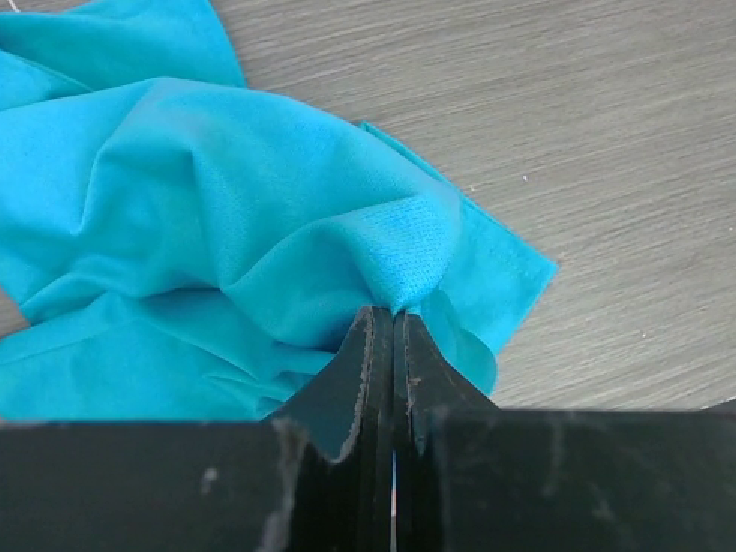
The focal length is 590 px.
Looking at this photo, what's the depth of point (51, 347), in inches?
12.5 inches
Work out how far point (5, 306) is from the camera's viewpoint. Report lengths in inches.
12.8 inches
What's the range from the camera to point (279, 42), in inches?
13.3 inches
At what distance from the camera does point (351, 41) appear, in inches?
13.5 inches
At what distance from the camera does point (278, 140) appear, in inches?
8.7 inches
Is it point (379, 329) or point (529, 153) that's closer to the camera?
point (379, 329)
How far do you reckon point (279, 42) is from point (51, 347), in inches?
8.2 inches
